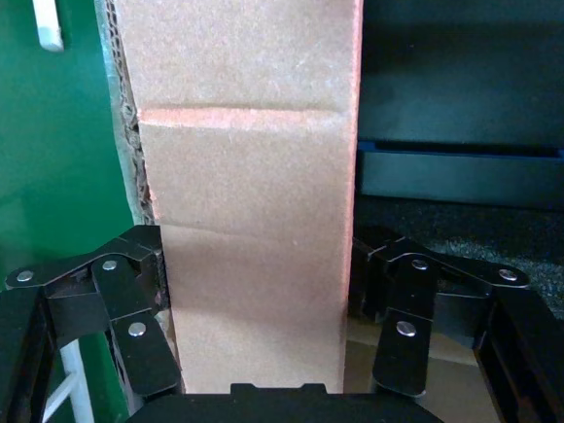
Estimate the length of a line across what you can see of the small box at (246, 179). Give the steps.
Physical size ≈ 5.8 cm
Opposite edges: (149, 186), (353, 172)
Size in the image = √((353 − 149)² + (186 − 172)²) = 204 px
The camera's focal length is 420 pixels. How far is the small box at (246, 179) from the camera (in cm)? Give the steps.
Distance from the camera = focal length × physical size ÷ size in the image = 420 × 5.8 ÷ 204 = 11.9 cm
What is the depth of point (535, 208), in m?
0.32
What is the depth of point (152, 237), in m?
0.14
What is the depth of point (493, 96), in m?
0.33
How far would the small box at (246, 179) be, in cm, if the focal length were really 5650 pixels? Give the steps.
Distance from the camera = focal length × physical size ÷ size in the image = 5650 × 5.8 ÷ 204 = 160.6 cm
